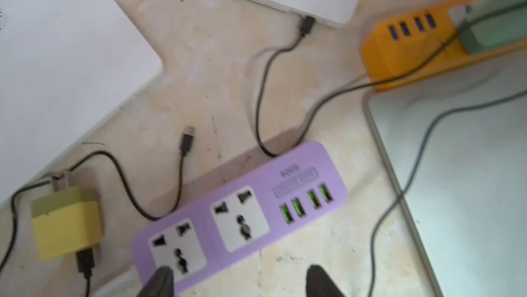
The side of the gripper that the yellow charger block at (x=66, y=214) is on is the left.
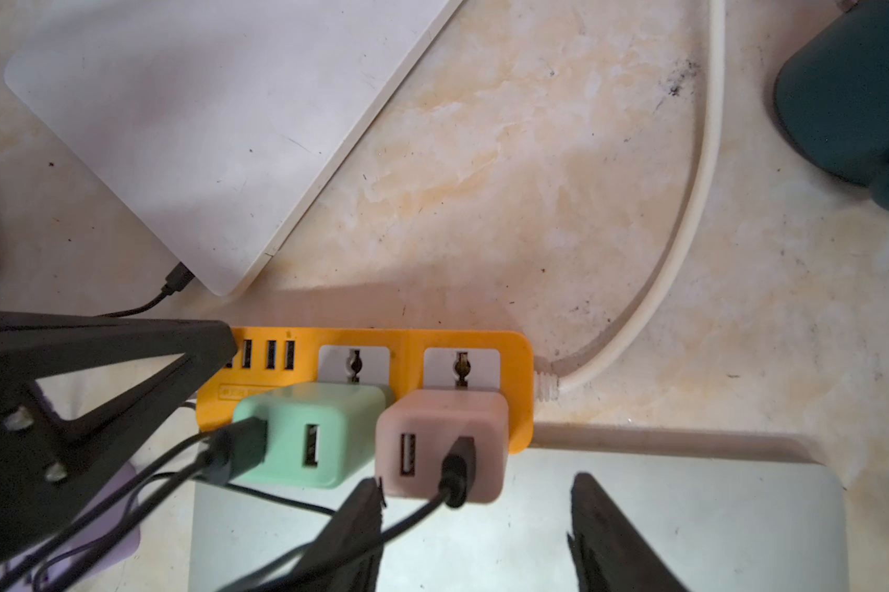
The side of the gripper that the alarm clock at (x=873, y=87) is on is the right.
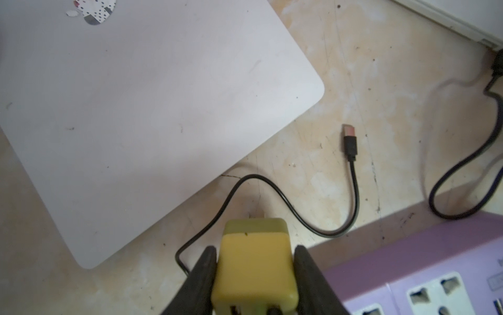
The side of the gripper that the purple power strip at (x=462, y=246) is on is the right.
